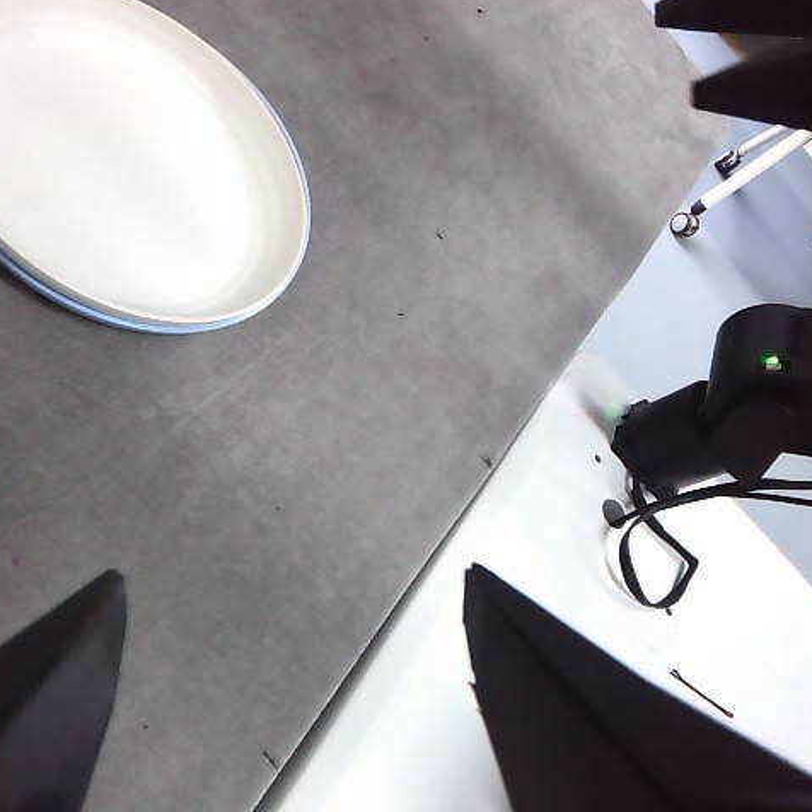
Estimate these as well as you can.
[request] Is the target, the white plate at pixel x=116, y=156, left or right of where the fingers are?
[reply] left
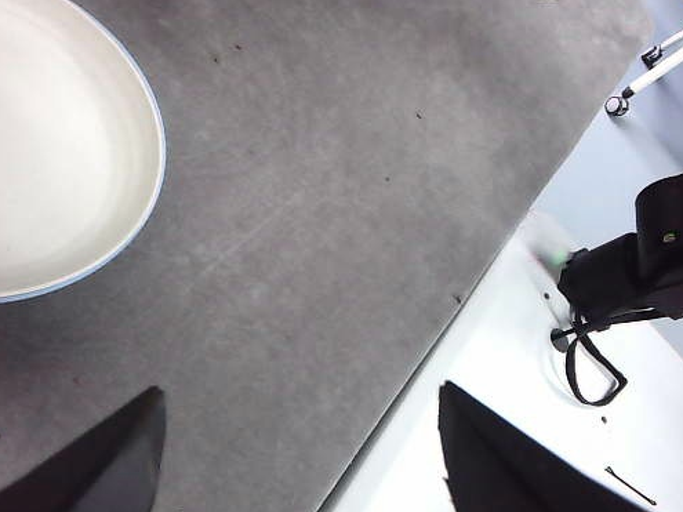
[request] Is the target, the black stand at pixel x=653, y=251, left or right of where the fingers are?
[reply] right
